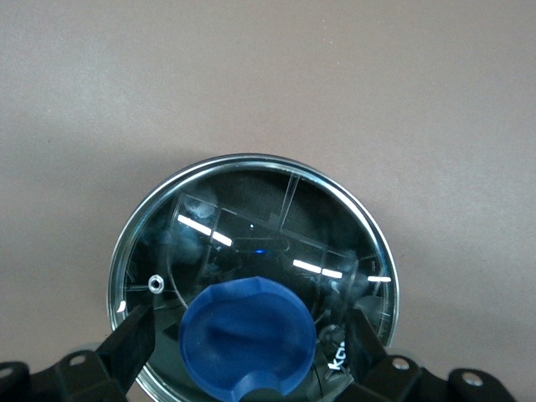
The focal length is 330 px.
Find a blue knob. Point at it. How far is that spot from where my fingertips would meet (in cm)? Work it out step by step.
Where the fingertips would meet: pixel (250, 327), depth ≈ 16.4 cm
Blue knob: pixel (248, 338), depth ≈ 14.4 cm
Forward = object depth - fingertip depth = 14.4 - 16.4 = -2.0 cm
Right of the fingertips ≈ 0.0 cm
Down from the fingertips ≈ -0.2 cm
Total distance = √(forward² + right² + down²) = √((-2.0)² + 0.0² + (-0.2)²) = 2.0 cm
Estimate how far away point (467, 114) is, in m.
0.264
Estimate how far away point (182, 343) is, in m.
0.142
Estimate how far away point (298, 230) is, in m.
0.236
